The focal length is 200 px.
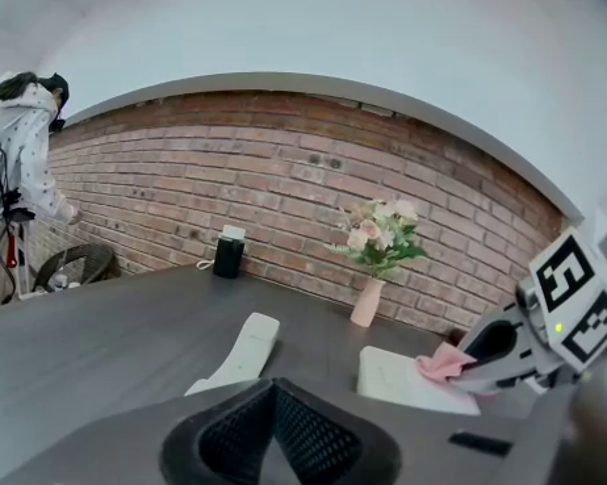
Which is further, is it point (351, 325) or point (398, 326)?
point (398, 326)

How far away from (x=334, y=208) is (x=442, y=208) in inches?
14.50

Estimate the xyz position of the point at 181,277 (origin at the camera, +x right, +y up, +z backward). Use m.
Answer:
(-0.311, -0.084, -0.444)

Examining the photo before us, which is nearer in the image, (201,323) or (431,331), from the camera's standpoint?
(201,323)

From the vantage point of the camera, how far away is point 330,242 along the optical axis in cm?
66.1

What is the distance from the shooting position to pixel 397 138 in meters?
0.643

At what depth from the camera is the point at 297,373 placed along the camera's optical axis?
0.232 metres

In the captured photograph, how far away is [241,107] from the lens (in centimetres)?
69.2

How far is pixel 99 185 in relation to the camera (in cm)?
76.6

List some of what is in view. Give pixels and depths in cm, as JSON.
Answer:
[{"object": "pink cloth", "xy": [444, 363], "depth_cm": 17.9}]

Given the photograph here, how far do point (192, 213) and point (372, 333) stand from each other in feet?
2.434

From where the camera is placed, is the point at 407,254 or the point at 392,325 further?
the point at 392,325

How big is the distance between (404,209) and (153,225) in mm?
911

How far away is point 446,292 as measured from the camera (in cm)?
62.3

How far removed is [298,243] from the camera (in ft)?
2.197

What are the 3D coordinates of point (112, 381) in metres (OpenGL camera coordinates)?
(-0.182, -0.129, -0.106)

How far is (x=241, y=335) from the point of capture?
0.231 metres

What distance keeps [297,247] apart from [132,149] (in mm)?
957
